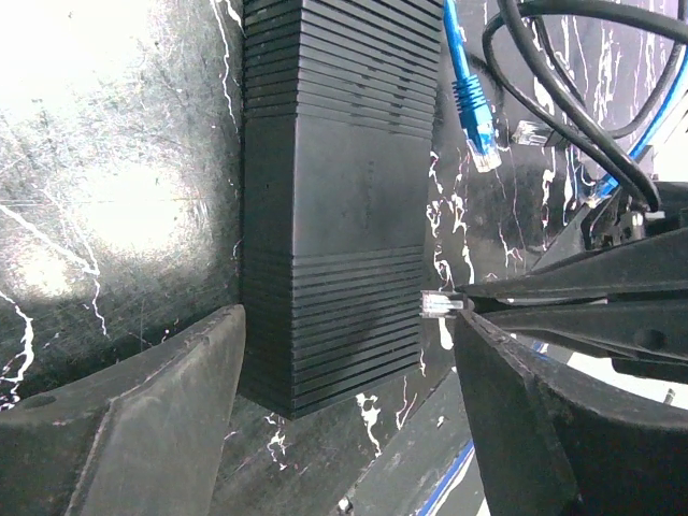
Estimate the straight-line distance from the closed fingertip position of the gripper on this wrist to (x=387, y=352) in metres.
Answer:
0.030

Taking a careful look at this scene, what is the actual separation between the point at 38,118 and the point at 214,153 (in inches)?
1.78

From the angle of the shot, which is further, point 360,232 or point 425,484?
point 425,484

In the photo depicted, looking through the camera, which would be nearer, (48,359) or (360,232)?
(48,359)

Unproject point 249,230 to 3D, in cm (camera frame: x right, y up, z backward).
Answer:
(-2.9, 0.8, -14.3)

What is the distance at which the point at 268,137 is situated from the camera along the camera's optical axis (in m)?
0.135

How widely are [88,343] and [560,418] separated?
0.112m

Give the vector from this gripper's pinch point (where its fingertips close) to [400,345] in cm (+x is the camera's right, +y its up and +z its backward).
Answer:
(2.0, -1.4, -2.5)

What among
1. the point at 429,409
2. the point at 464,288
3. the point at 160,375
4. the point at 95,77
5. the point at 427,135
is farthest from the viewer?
the point at 429,409

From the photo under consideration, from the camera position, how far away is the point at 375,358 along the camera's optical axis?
16.6 centimetres

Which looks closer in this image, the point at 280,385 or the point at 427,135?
the point at 280,385

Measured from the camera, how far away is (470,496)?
290 mm

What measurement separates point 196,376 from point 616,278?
0.155 m

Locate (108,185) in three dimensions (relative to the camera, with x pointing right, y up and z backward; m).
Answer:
(-0.060, 0.019, -0.120)

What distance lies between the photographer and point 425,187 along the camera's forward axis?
0.566ft

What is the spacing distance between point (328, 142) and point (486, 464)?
9.6 cm

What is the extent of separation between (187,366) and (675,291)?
0.169 meters

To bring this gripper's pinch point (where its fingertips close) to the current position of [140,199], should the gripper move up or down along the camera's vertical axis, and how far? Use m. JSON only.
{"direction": "up", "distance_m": 0.035}

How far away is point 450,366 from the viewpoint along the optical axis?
0.256 meters

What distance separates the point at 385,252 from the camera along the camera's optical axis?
0.529ft

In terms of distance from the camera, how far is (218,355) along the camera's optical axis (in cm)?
12.3

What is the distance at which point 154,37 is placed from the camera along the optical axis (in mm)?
123

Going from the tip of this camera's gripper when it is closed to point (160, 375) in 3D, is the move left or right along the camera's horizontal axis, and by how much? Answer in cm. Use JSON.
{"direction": "left", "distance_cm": 3.6}

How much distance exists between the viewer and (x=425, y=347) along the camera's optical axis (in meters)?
0.236

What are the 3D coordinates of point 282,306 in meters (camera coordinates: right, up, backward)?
(-0.018, -0.015, -0.138)

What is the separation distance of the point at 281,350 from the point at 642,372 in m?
0.166

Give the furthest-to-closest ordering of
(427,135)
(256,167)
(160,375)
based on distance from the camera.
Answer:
(427,135), (256,167), (160,375)
